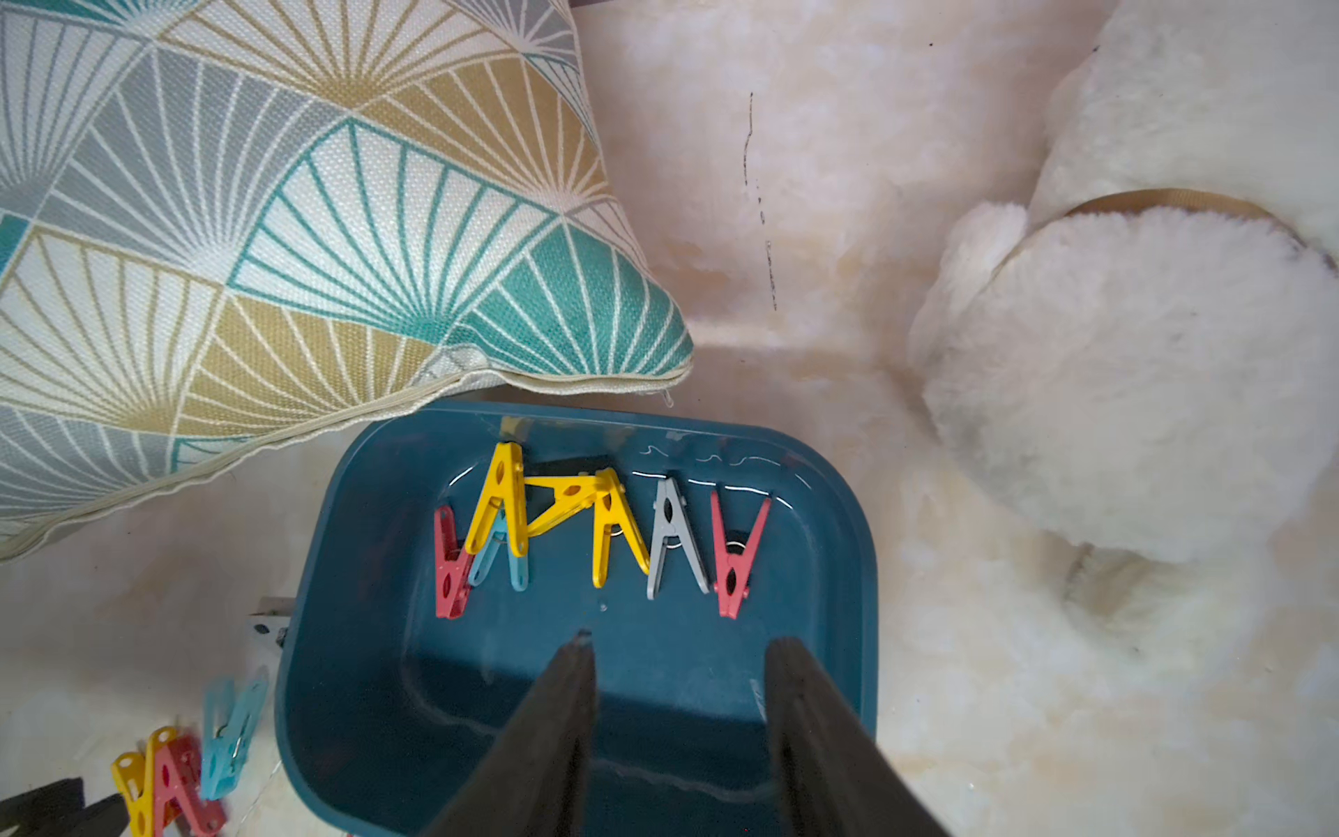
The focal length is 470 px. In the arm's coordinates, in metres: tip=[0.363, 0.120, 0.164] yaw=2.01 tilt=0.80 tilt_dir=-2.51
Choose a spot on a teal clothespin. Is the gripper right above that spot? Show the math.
Teal clothespin: pixel (495, 545)
Where the gripper would land: (730, 620)
Error right in the picture ~ -0.131 m
Error up in the picture ~ 0.033 m
Picture right, in the arm's axes = (cos(yaw), sin(yaw)) = (cos(2.01), sin(2.01)) = (-0.425, 0.905)
Picture up, in the arm's axes = (-sin(yaw), cos(yaw)) = (-0.905, -0.425)
Move = error right * picture right + error up * picture up = -0.131 * (-0.425, 0.905) + 0.033 * (-0.905, -0.425) = (0.026, -0.133) m
Target = tip + move = (0.363, 0.120) + (0.026, -0.133) = (0.389, -0.013) m
Length of the move = sqrt(0.026**2 + (-0.133)**2) = 0.136 m
Lined up (within 0.02 m)? 0.136 >= 0.02, so no
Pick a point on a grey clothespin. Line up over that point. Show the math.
Grey clothespin: pixel (671, 521)
Where the gripper would land: (730, 620)
Error right in the picture ~ -0.029 m
Error up in the picture ~ 0.044 m
Picture right, in the arm's axes = (cos(yaw), sin(yaw)) = (cos(2.01), sin(2.01)) = (-0.425, 0.905)
Picture up, in the arm's axes = (-sin(yaw), cos(yaw)) = (-0.905, -0.425)
Move = error right * picture right + error up * picture up = -0.029 * (-0.425, 0.905) + 0.044 * (-0.905, -0.425) = (-0.027, -0.045) m
Target = tip + move = (0.363, 0.120) + (-0.027, -0.045) = (0.336, 0.075) m
Length of the move = sqrt((-0.027)**2 + (-0.045)**2) = 0.052 m
Already lined up (within 0.02 m)? 0.052 >= 0.02, so no
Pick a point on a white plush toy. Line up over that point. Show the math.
White plush toy: pixel (1127, 333)
Where the gripper would land: (730, 620)
Error right in the picture ~ 0.129 m
Error up in the picture ~ 0.085 m
Picture right, in the arm's axes = (cos(yaw), sin(yaw)) = (cos(2.01), sin(2.01)) = (-0.425, 0.905)
Picture up, in the arm's axes = (-sin(yaw), cos(yaw)) = (-0.905, -0.425)
Move = error right * picture right + error up * picture up = 0.129 * (-0.425, 0.905) + 0.085 * (-0.905, -0.425) = (-0.132, 0.081) m
Target = tip + move = (0.363, 0.120) + (-0.132, 0.081) = (0.231, 0.201) m
Length of the move = sqrt((-0.132)**2 + 0.081**2) = 0.155 m
Already lined up (within 0.02 m)? 0.155 >= 0.02, so no
